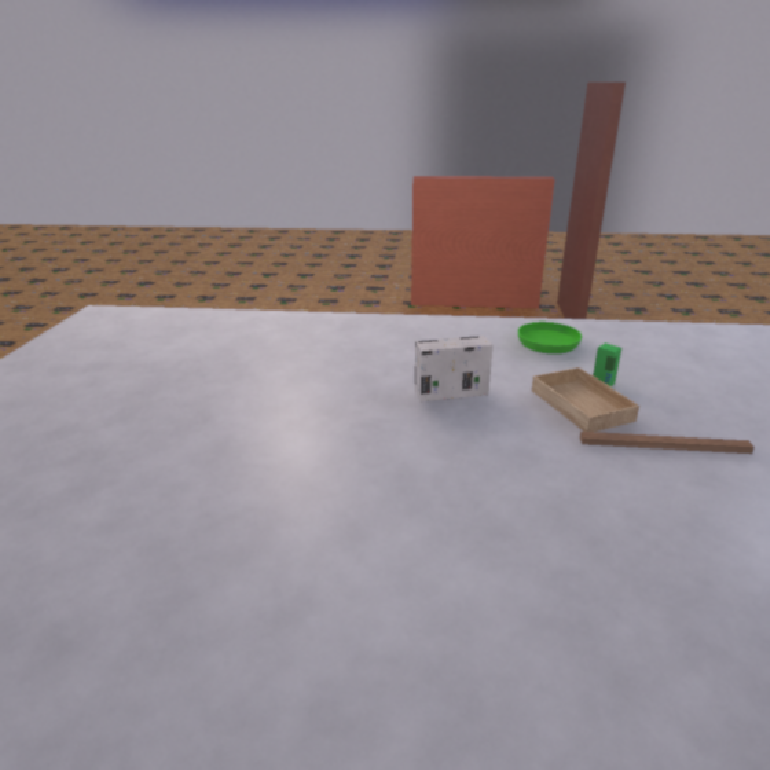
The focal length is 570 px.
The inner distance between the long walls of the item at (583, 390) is 7.9cm.
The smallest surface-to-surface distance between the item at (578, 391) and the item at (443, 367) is 6.8cm.
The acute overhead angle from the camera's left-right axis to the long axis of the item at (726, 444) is 7°.
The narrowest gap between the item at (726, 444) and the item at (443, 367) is 15.6cm.
